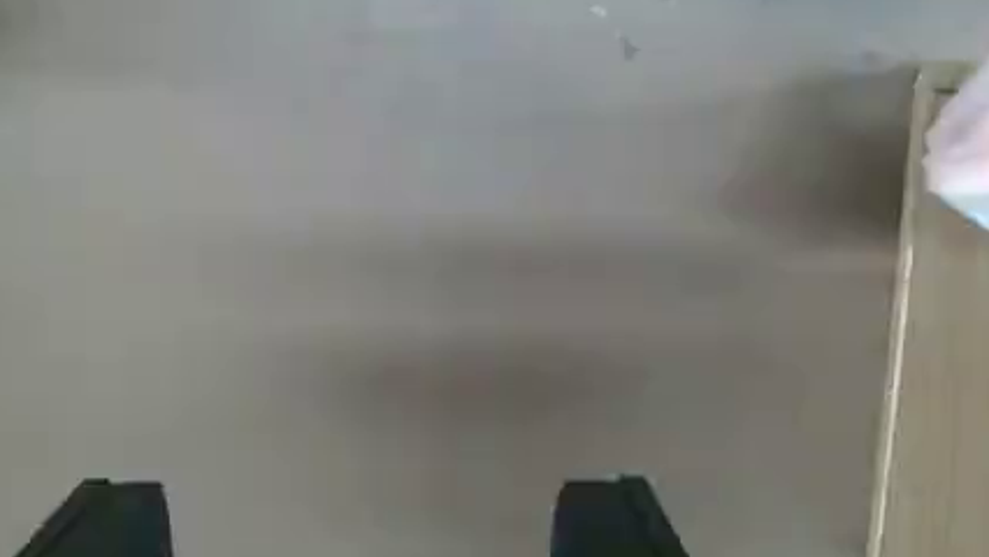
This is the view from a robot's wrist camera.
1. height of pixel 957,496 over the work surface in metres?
~0.088 metres.
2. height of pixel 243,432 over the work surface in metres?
~0.000 metres.
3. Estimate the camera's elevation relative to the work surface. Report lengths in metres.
~0.558 metres.
